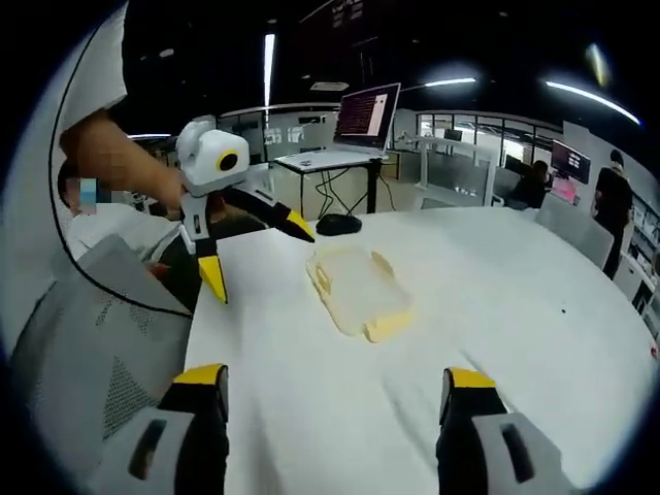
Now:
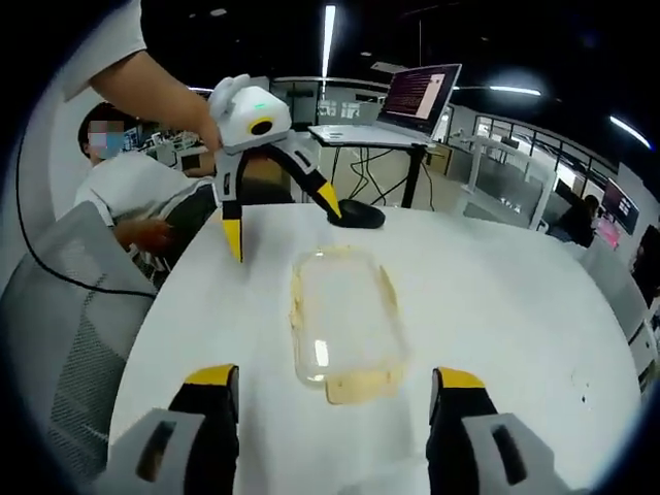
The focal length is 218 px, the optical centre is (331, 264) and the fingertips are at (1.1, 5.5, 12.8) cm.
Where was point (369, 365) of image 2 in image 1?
[385, 312]
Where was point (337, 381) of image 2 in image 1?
[372, 323]
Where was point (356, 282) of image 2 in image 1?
[356, 266]
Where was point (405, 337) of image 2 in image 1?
[405, 291]
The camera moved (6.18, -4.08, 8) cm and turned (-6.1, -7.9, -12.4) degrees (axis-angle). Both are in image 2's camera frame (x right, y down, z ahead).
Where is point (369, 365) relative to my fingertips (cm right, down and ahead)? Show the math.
Same point in image 1: (385, 312)
Lens distortion: too large to triangulate
Estimated depth ≈ 18.2 cm
Right of the camera ≈ 3.5 cm
Down from the camera ≈ 9.2 cm
Offset = (right, down, depth) - fingertips = (3.5, 9.2, 18.2) - (1.1, 5.5, 12.8) = (2.4, 3.7, 5.4) cm
If I closed now, would that point be between the fingertips? no
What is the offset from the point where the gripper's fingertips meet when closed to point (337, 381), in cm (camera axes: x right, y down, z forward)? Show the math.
Same point in image 1: (372, 323)
Lens distortion: too large to triangulate
Estimated depth ≈ 16.7 cm
Right of the camera ≈ 0.5 cm
Down from the camera ≈ 10.0 cm
Offset = (right, down, depth) - fingertips = (0.5, 10.0, 16.7) - (1.1, 5.5, 12.8) = (-0.6, 4.5, 3.9) cm
If I closed now, would that point be between the fingertips? no
